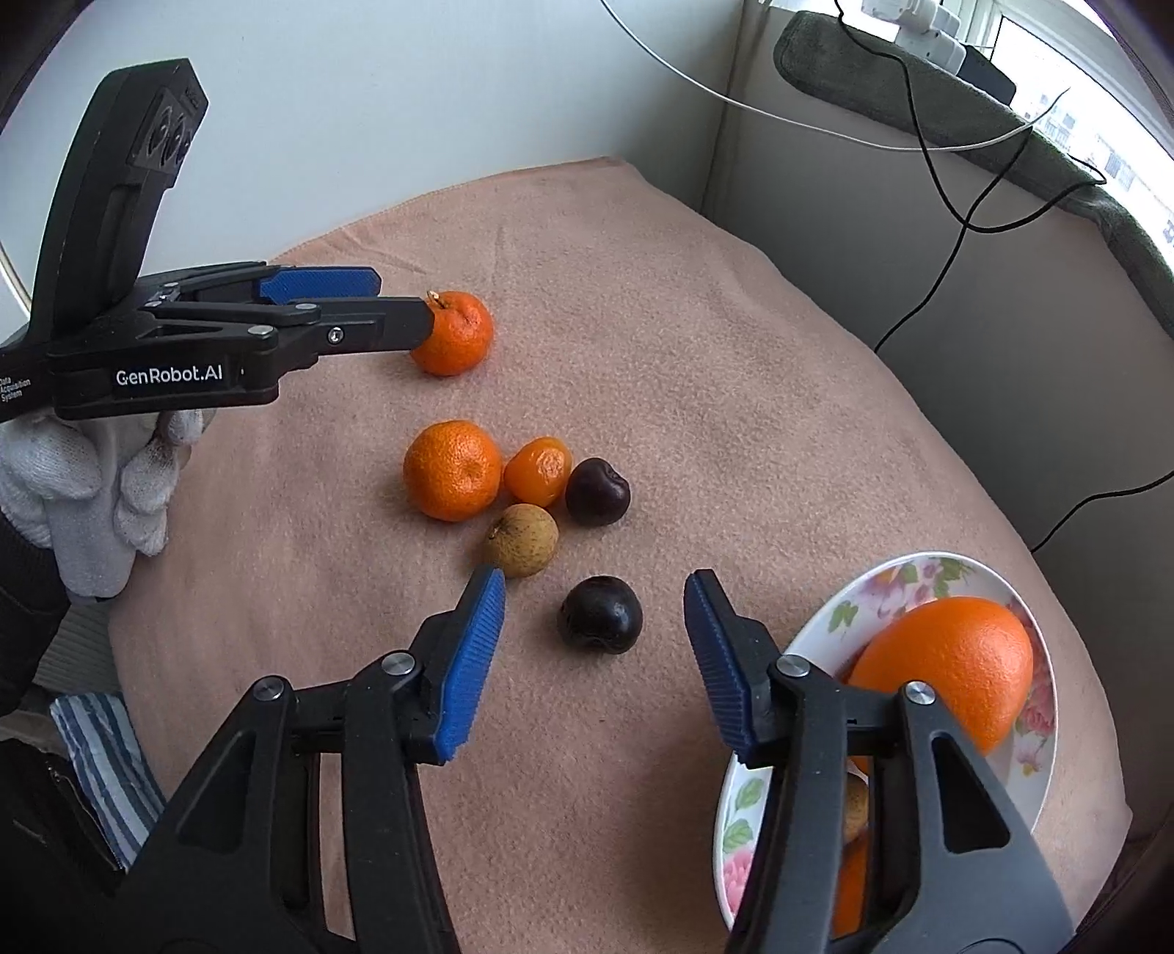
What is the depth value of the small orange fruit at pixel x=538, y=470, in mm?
Around 163 mm.
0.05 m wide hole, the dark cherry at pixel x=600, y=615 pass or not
Yes.
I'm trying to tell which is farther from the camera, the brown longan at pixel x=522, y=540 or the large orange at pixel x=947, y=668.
The brown longan.
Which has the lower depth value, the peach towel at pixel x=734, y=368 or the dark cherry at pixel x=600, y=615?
The dark cherry.
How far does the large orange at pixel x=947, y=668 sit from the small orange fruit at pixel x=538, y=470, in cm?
Around 15.2 cm.
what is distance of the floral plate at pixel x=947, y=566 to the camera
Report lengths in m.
Around 0.132 m.
